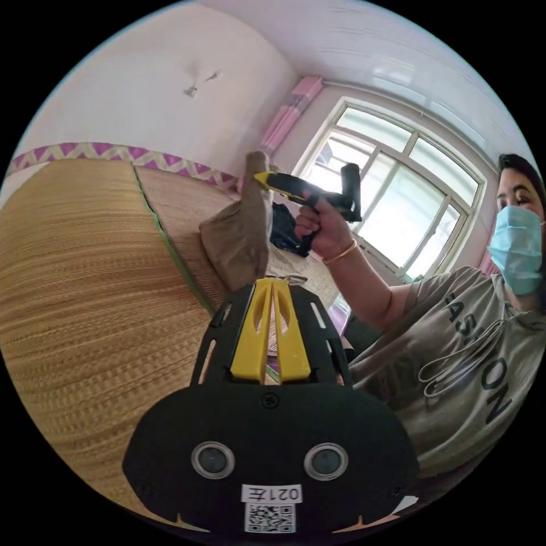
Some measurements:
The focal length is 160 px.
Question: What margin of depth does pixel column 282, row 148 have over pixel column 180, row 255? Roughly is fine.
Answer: about 187 centimeters

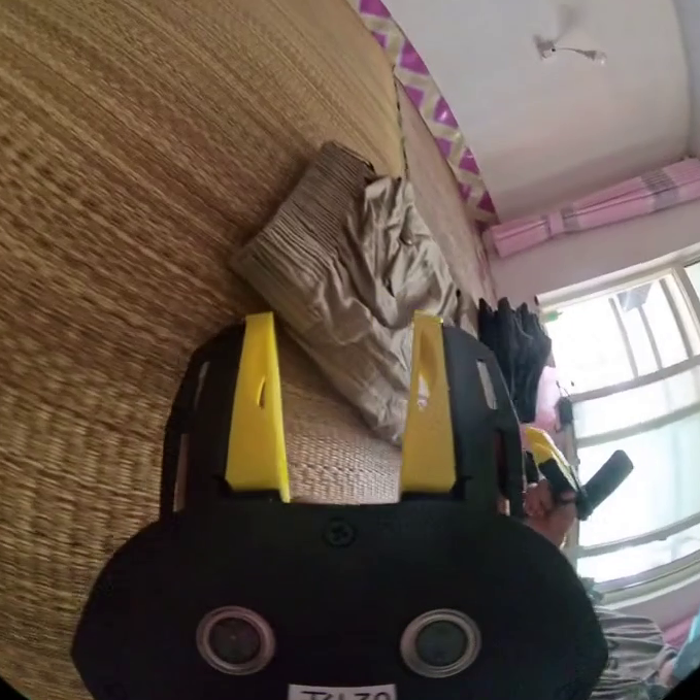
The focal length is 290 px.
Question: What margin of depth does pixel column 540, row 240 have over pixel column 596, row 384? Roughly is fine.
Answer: about 42 centimeters

